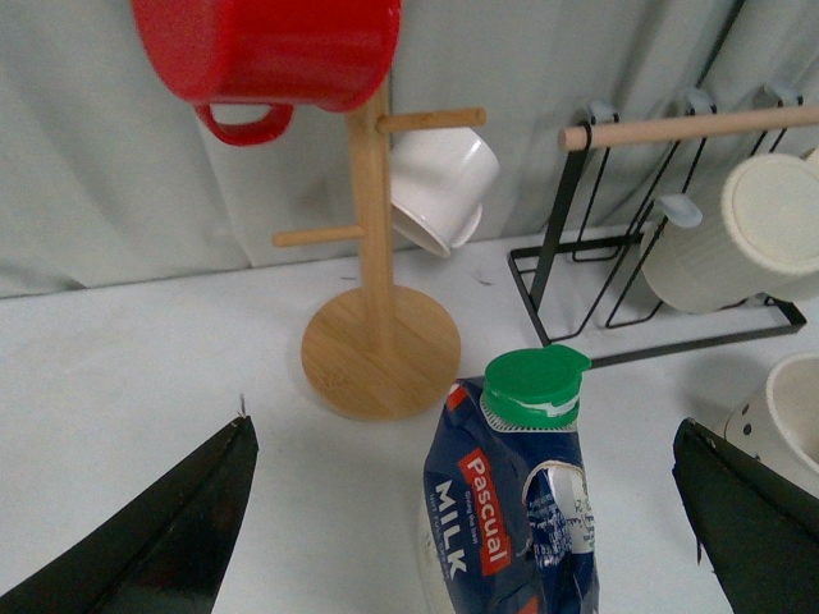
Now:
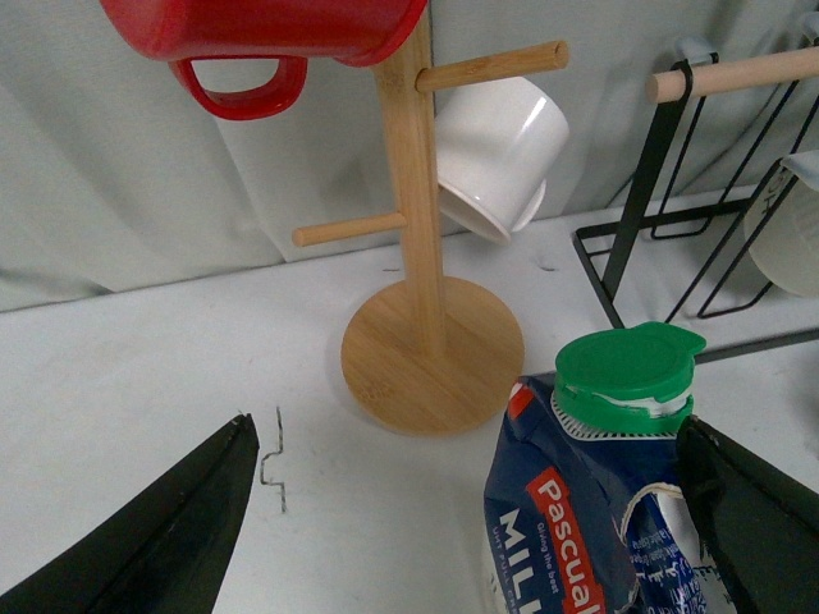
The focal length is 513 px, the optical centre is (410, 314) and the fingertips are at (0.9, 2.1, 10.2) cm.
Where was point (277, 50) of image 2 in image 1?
[280, 100]
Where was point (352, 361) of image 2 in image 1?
[311, 355]
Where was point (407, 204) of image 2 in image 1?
[365, 219]
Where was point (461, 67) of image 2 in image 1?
[410, 117]
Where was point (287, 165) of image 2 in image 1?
[263, 181]
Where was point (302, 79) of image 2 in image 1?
[289, 116]
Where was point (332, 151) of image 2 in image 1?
[302, 171]
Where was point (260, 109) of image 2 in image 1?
[255, 138]
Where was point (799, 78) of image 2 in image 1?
[678, 139]
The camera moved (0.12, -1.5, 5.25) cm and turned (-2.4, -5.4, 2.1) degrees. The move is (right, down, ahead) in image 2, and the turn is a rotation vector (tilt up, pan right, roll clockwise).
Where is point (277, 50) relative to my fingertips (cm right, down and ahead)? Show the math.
Match in image 1: (280, 100)
Lens distortion: small
Without the rotation = (280, 100) rotated by (2.4, 5.4, -2.1) degrees = (320, 83)
Parallax in x = 320 - 277 = 43 px
Pixels from centre = 320 - 410 = -90 px
Depth = (focal length * move right - pixels from centre * move ahead) / parallax = (513 * 0.12 - (-90) * 5.25) / 43 = (61.56 - (-472.5)) / 43 = 534.06 / 43 = 12.4 cm
Right of the camera = (x - centre x) * depth / focal length = (277 - 410) * 12.4 / 513 = -3.2 cm
Down from the camera = (y - centre y) * depth / focal length = (50 - 314) * 12.4 / 513 = -6.4 cm
Offset = (right, down, depth) - fingertips = (-3.2, -6.4, 12.4) - (0.9, 2.1, 10.2) = (-4.1, -8.5, 2.2) cm
If I closed now, would that point be between the fingertips? no
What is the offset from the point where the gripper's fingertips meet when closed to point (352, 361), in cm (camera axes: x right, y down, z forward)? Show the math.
Match in image 1: (311, 355)
Lens distortion: small
Without the rotation = (311, 355) rotated by (2.4, 5.4, -2.1) degrees = (362, 336)
Parallax in y = 336 - 361 = -25 px
Pixels from centre = 336 - 314 = 22 px
Depth = (focal length * move down - pixels from centre * move ahead) / parallax = (513 * (-1.5) - 22 * 5.25) / (-25) = (-769.5 - 115.5) / (-25) = -885 / (-25) = 35.4 cm
Right of the camera = (x - centre x) * depth / focal length = (352 - 410) * 35.4 / 513 = -4.0 cm
Down from the camera = (y - centre y) * depth / focal length = (361 - 314) * 35.4 / 513 = 3.2 cm
Offset = (right, down, depth) - fingertips = (-4.0, 3.2, 35.4) - (0.9, 2.1, 10.2) = (-4.9, 1.1, 25.2) cm
If I closed now, would that point be between the fingertips? no
